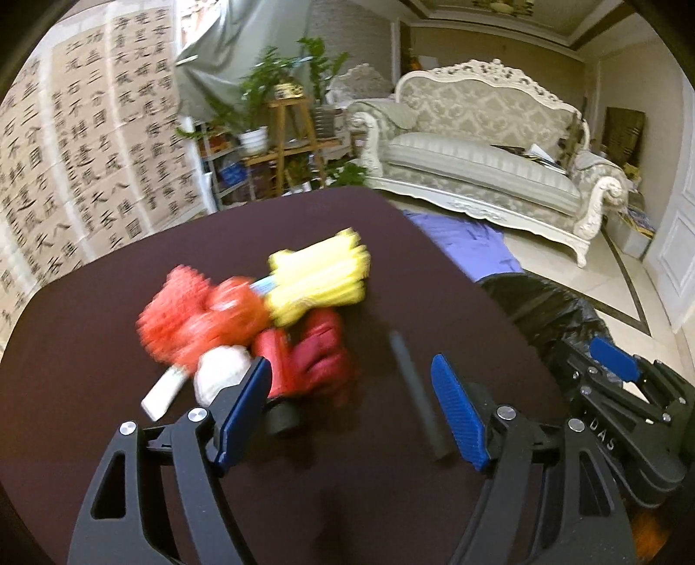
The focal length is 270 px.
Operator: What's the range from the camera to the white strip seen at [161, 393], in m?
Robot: Roughly 0.15 metres.
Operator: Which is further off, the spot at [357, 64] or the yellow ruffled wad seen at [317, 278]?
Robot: The spot at [357, 64].
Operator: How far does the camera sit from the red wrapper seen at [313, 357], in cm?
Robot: Roughly 15 centimetres.
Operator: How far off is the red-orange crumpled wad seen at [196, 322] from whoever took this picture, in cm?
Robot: Roughly 15 centimetres.
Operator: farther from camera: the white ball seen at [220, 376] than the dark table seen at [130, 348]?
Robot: No.
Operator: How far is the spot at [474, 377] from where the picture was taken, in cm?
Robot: Roughly 16 centimetres.
